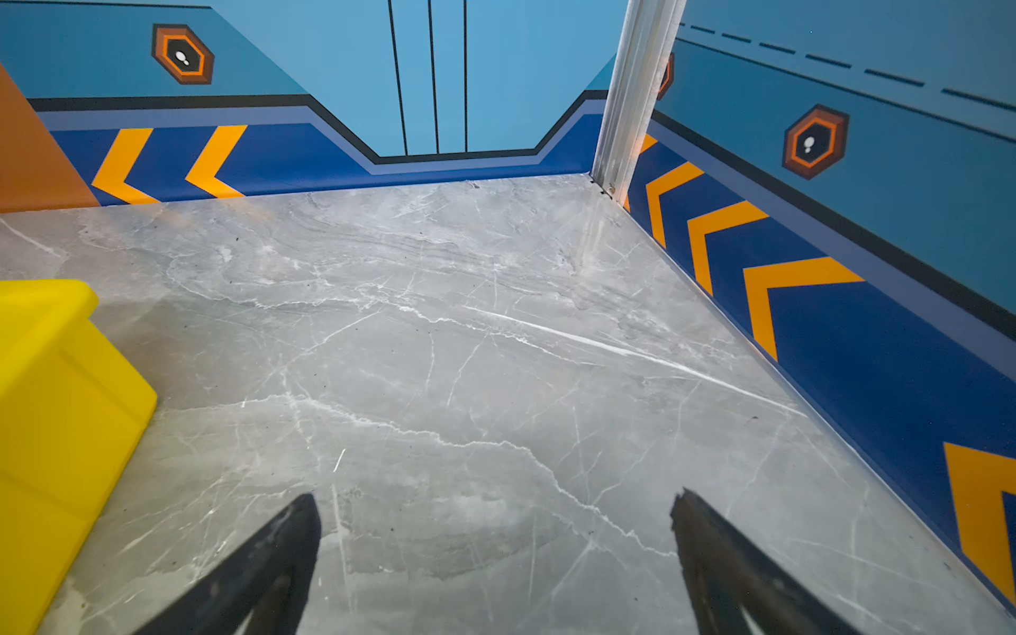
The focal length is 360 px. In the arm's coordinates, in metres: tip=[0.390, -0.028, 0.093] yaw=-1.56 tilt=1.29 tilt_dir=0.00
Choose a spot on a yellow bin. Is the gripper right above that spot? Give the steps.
Yellow bin: at (75, 395)
Where the gripper would land: (485, 588)
Error right in the image: about -0.175 m
Error up in the image: about 0.054 m
Image right, in the arm's axes = (cos(yaw), sin(yaw)) = (cos(-1.56), sin(-1.56)) = (0.011, -1.000)
Image up, in the arm's axes = (-sin(yaw), cos(yaw)) = (1.000, 0.011)
Move = error right * image right + error up * image up = -0.175 * (0.011, -1.000) + 0.054 * (1.000, 0.011) = (0.052, 0.176) m
Goal = tip + move = (0.390, -0.028) + (0.052, 0.176) = (0.442, 0.148) m
Distance to move = sqrt(0.052^2 + 0.176^2) = 0.184 m
Lined up (within 0.02 m)? 0.184 >= 0.02, so no
